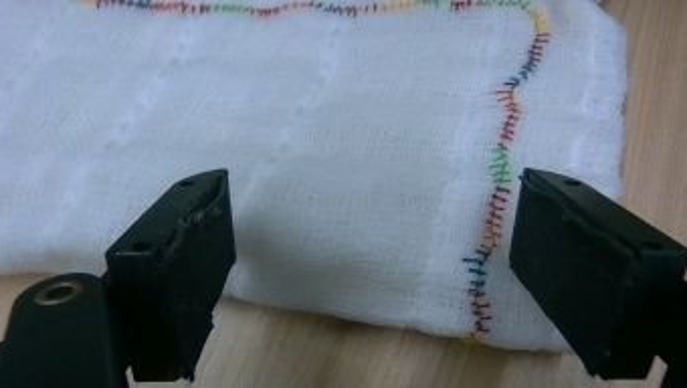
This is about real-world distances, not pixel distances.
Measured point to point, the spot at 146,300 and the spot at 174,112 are 0.093 m apart.
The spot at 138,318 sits 0.070 m from the camera.
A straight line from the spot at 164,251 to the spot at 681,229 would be 0.132 m long.
